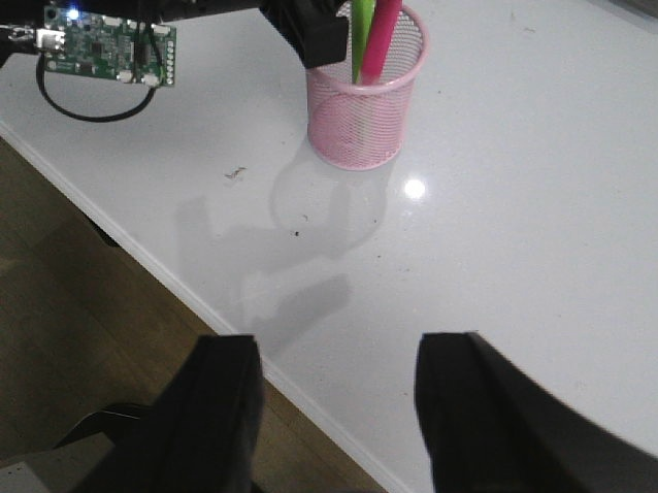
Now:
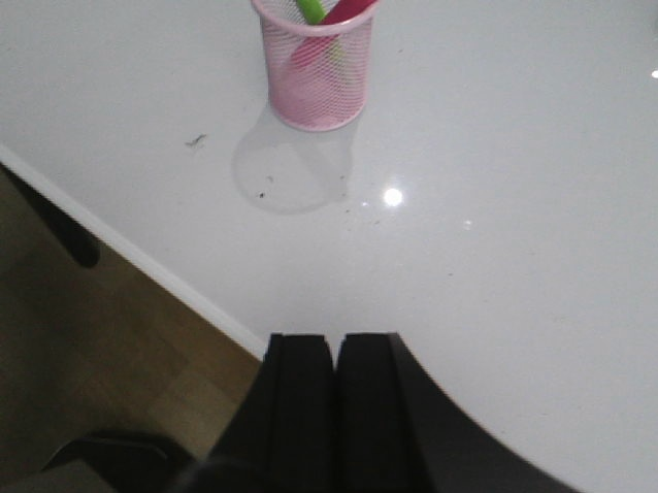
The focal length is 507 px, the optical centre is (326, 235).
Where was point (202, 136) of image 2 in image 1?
[242, 169]
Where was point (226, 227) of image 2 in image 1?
[261, 261]
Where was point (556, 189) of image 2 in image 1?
[581, 246]
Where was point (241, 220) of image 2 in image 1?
[276, 255]
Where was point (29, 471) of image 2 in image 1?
[51, 437]
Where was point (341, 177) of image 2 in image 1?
[373, 219]
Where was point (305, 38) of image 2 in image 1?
[352, 95]
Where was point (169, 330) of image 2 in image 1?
[189, 312]
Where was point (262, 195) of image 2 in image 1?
[297, 231]
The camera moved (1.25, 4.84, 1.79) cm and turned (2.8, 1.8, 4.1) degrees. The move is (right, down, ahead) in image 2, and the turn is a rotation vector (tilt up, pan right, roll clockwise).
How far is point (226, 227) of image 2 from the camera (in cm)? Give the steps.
Match in image 1: (261, 261)
Lens distortion: small
Without the rotation = (261, 261) rotated by (-2.8, -1.8, -4.1) degrees = (247, 291)
Parallax in y = 291 − 227 = 64 px
Pixels from centre = 291 − 235 = 56 px
Depth = (focal length × move down − pixels from centre × move ahead) / parallax = (507 × 4.84 − 56 × 1.79) / 64 = (2453.88 − 100.24) / 64 = 2353.64 / 64 = 36.8 cm
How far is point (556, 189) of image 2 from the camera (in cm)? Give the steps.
Match in image 1: (581, 246)
Lens distortion: small
Without the rotation = (581, 246) rotated by (-2.8, -1.8, -4.1) degrees = (563, 253)
Parallax in y = 253 − 189 = 64 px
Pixels from centre = 253 − 235 = 18 px
Depth = (focal length × move down − pixels from centre × move ahead) / parallax = (507 × 4.84 − 18 × 1.79) / 64 = (2453.88 − 32.22) / 64 = 2421.66 / 64 = 37.8 cm
